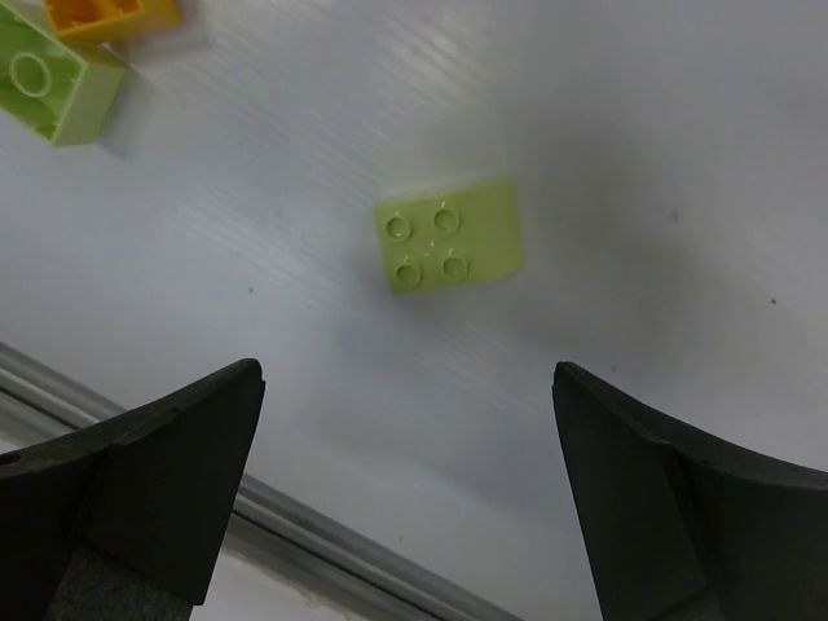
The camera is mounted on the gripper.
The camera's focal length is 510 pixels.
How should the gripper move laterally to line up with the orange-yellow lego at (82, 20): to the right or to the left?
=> Left
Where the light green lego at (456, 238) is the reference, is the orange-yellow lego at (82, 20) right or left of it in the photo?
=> Left
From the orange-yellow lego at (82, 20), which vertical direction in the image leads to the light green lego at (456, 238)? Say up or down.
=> Down
